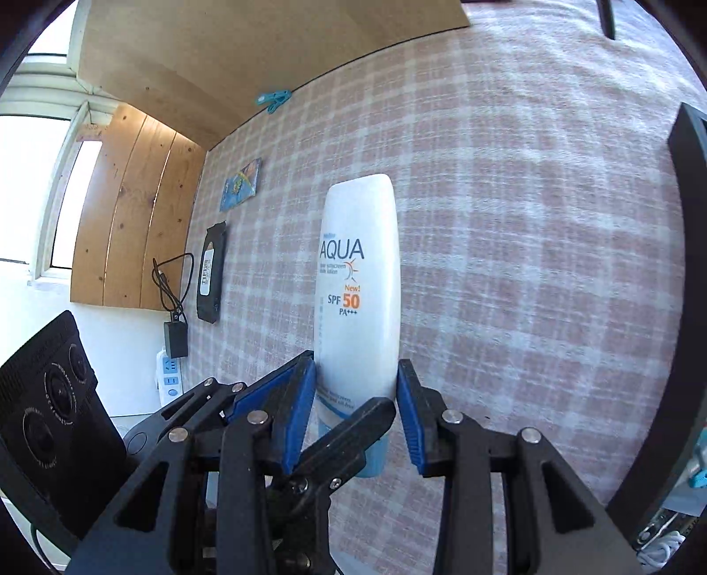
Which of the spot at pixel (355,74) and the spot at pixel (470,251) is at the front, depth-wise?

The spot at pixel (470,251)

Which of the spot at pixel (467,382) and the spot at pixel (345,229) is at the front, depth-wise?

The spot at pixel (345,229)

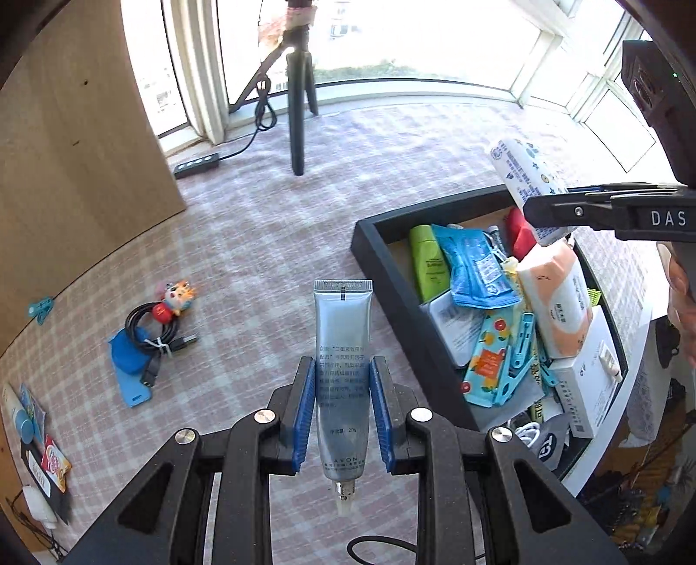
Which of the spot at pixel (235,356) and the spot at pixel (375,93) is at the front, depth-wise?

The spot at pixel (235,356)

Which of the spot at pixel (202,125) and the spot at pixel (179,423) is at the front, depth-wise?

The spot at pixel (179,423)

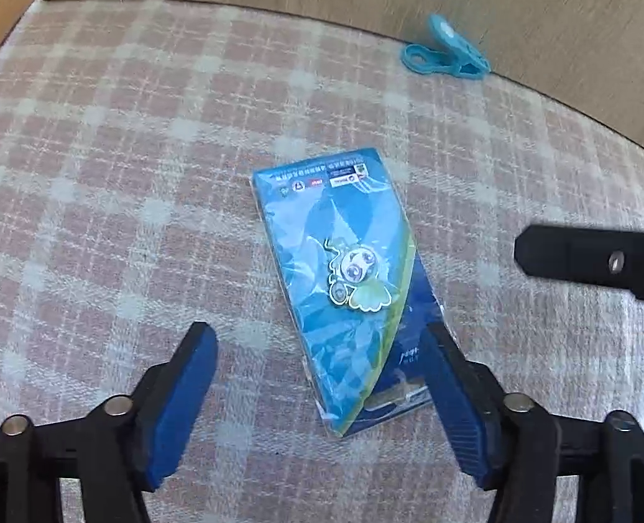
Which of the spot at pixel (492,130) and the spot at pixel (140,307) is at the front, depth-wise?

The spot at pixel (140,307)

